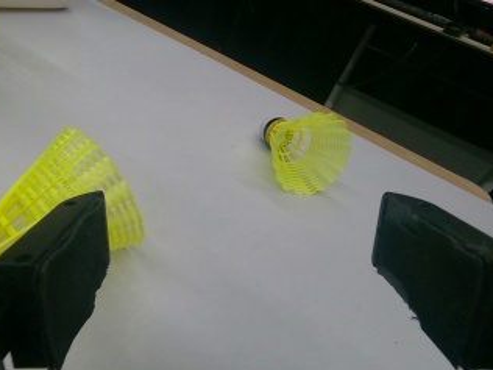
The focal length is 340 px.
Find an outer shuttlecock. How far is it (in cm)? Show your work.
Position in the image: (308, 141)
Edges: (273, 162), (350, 137)
Span in pixels = √((350 − 273)² + (162 − 137)²) = 81 px
Physical span ≈ 6.1 cm
Distance = focal length × physical span / span in pixels = 340 × 6.1 / 81 = 25.6 cm
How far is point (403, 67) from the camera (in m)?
1.434
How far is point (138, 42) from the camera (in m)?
0.415
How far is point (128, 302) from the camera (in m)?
0.155
